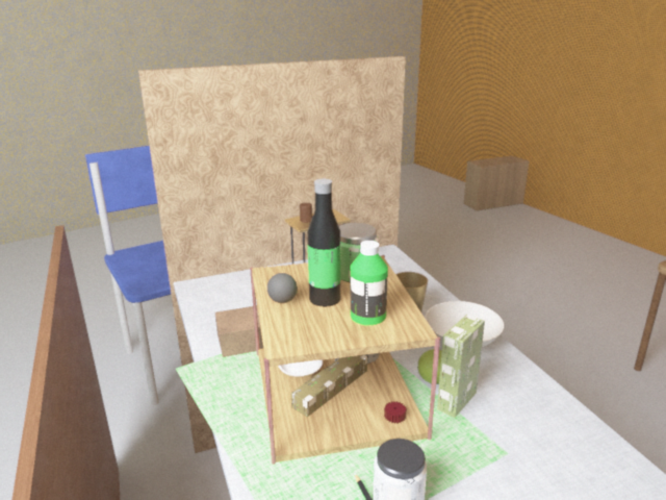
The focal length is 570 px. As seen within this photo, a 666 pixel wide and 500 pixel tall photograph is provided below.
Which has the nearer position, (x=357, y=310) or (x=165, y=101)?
(x=357, y=310)

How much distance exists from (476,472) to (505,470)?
51 mm

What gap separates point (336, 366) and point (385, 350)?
9.49 inches

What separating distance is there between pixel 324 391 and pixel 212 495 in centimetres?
84.9

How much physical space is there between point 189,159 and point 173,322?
1301 millimetres

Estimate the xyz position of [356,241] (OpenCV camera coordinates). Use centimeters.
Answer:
(4.5, -1.7, 108.2)

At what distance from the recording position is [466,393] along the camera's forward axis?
43.38 inches

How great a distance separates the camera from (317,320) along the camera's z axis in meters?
1.000

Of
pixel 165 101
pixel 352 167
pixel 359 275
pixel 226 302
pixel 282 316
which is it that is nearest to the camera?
pixel 359 275

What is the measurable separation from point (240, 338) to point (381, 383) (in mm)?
331

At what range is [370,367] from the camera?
1210mm

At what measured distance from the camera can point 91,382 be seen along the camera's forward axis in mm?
1459

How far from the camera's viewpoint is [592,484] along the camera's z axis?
3.080ft

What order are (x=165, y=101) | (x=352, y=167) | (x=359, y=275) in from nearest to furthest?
1. (x=359, y=275)
2. (x=165, y=101)
3. (x=352, y=167)

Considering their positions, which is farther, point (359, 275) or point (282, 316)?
point (282, 316)

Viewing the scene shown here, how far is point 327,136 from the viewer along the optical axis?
1.594 metres

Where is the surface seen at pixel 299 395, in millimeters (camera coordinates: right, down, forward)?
(-64, 274, 1070)

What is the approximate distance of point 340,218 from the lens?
61.38 inches

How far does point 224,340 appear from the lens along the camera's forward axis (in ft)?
4.109

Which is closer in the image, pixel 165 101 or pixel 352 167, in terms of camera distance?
pixel 165 101

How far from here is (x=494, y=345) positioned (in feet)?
4.284

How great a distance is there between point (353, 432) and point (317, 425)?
0.068 metres

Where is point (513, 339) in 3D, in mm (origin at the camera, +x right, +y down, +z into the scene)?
(781, 385, 2450)
